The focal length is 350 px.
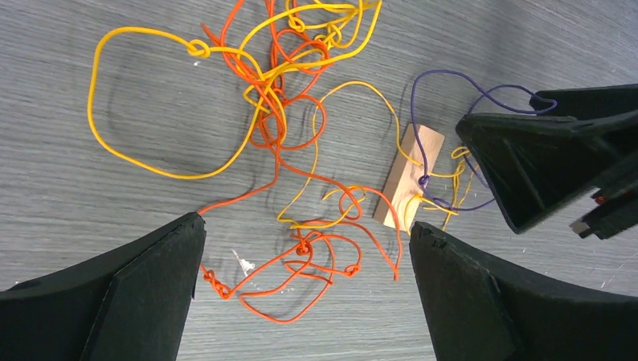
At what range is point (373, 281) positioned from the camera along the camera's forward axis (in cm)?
27.1

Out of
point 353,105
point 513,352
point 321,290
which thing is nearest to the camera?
point 513,352

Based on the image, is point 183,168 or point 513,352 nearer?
point 513,352

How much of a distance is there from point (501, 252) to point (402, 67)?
0.658 ft

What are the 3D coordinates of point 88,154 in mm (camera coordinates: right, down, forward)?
(-121, -14, 179)

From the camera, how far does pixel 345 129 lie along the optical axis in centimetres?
23.5

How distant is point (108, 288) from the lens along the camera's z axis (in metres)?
0.08

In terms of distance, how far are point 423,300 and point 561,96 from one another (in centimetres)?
20.6

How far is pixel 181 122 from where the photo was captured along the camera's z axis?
19.4 centimetres

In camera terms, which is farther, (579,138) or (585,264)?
(585,264)

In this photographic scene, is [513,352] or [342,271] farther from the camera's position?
[342,271]

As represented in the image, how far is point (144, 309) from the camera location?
9.5 centimetres

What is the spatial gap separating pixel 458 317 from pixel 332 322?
0.18 metres

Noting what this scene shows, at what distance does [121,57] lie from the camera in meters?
0.18

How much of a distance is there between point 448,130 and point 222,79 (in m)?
0.17

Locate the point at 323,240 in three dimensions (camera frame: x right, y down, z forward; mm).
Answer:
(3, 43, 246)

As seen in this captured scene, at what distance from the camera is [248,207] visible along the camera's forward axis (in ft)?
0.72

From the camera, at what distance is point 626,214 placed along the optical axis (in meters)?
0.17

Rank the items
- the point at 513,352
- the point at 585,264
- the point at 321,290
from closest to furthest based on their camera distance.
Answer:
the point at 513,352, the point at 321,290, the point at 585,264

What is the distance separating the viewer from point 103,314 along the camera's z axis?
7.6cm

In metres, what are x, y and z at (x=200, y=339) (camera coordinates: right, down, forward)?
(-0.078, 0.105, 0.225)

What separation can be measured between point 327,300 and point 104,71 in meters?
0.20

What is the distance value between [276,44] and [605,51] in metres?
0.32
